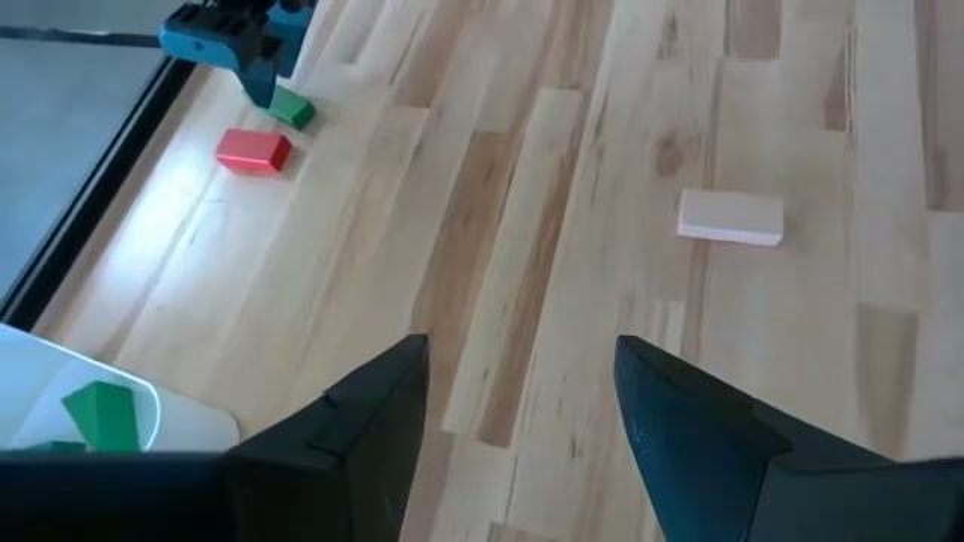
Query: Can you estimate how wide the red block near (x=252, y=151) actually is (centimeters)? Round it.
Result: 4 centimeters.
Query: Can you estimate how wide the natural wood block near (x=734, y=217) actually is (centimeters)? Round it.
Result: 3 centimeters.
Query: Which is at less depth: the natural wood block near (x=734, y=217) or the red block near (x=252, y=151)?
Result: The natural wood block.
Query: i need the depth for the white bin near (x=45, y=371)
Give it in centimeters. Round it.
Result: 36 centimeters.
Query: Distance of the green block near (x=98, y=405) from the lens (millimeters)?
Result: 316 millimeters.
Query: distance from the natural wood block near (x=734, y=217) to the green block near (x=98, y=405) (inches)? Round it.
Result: 17 inches.
